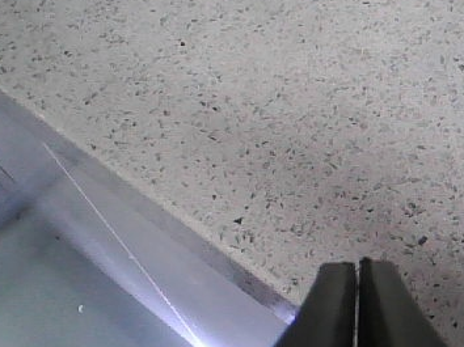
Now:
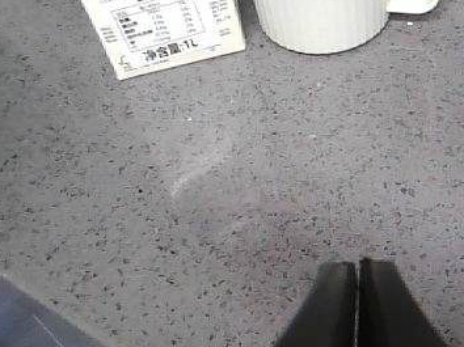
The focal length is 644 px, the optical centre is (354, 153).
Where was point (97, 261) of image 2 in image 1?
[137, 110]
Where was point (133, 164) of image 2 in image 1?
[175, 15]
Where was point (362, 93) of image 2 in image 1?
out of view
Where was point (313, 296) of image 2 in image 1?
on the gripper
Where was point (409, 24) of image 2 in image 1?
out of view
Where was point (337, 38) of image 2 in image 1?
out of view
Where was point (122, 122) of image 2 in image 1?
out of view
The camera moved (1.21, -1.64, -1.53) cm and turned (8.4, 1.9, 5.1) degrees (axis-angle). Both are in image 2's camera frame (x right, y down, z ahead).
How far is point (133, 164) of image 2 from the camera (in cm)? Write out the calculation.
Same point in image 1: (175, 15)
Lens distortion: small
Without the rotation = (175, 15) rotated by (-8.4, -1.9, -5.1) degrees = (148, 128)
Shift in y = 128 − 164 = -36 px
Pixels from centre = 128 − 153 = -25 px
Depth = (focal length × move down − pixels from centre × move ahead) / shift = (644 × (-1.64) − (-25) × (-1.53)) / (-36) = (-1056.16 − 38.25) / (-36) = -1094.41 / (-36) = 30.4 cm
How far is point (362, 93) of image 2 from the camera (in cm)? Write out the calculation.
Same point in image 1: out of view, so can't triangulate
Estimated depth ≈ 33.3 cm
